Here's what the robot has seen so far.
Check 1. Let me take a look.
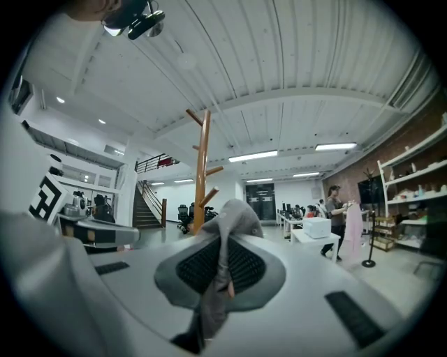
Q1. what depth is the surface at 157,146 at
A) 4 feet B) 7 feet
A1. B)

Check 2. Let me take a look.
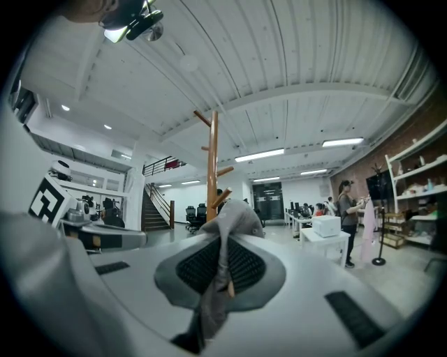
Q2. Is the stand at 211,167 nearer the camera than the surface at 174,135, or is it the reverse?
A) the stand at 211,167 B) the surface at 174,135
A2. A)

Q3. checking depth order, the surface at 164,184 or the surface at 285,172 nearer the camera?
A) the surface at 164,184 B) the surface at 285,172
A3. B)

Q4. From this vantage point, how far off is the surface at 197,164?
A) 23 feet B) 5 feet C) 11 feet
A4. C)

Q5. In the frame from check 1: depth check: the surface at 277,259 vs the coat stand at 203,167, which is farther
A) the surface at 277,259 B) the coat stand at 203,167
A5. B)

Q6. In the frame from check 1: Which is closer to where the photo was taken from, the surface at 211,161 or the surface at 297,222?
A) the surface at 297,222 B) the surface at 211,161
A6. A)

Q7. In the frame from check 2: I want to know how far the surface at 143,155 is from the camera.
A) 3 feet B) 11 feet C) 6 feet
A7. C)

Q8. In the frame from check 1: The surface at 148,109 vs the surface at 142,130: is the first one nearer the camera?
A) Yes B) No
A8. A)

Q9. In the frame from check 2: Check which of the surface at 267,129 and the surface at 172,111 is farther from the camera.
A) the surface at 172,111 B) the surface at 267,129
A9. B)

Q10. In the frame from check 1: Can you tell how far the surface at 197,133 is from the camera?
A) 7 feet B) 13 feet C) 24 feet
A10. A)

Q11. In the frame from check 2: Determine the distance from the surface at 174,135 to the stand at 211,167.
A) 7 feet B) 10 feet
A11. A)

